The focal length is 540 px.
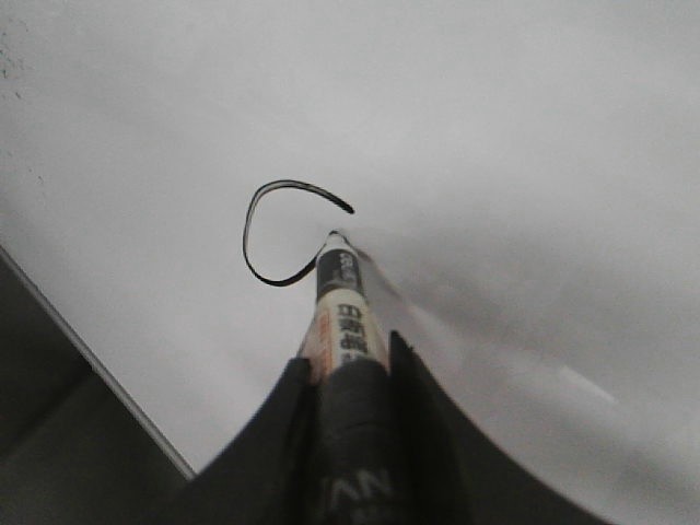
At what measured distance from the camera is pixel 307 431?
85mm

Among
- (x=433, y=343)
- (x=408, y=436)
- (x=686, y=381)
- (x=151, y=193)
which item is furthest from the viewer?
(x=151, y=193)

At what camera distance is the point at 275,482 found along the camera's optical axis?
0.069 m

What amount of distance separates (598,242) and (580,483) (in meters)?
0.083

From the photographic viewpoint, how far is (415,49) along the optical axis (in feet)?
0.524

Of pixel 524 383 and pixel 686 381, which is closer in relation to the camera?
pixel 686 381

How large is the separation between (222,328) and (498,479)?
0.250 metres

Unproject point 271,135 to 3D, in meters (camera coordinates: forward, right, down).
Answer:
(0.215, -0.030, -0.046)

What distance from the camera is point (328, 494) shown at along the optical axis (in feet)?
0.225

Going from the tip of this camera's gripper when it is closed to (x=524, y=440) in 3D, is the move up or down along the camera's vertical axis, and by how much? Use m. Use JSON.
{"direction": "down", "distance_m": 0.032}

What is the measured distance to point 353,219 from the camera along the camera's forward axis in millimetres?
202

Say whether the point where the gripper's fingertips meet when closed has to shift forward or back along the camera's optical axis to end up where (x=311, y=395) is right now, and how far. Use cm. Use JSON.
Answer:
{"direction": "back", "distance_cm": 2.2}

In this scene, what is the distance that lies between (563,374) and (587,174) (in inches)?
2.43

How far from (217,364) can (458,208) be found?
208 millimetres

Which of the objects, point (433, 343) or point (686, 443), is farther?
point (433, 343)

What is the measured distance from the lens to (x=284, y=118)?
0.207 metres

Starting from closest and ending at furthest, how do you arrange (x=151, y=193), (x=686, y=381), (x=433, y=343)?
(x=686, y=381)
(x=433, y=343)
(x=151, y=193)

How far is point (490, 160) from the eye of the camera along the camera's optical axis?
0.157 meters

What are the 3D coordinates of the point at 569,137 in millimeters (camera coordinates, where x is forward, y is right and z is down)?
(139, 57, -29)

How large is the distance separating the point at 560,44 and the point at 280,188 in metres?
0.124

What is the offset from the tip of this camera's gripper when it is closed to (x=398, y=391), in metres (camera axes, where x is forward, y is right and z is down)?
(-0.021, 0.006, -0.007)

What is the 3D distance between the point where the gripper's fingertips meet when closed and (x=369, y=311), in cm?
2.8

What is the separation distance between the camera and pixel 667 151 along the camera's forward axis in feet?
0.407

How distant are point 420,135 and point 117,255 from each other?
0.264 meters

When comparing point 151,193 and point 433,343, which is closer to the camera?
point 433,343

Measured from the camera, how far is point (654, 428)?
0.149m

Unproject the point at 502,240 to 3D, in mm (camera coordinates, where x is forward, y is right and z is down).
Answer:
(162, 47, -3)
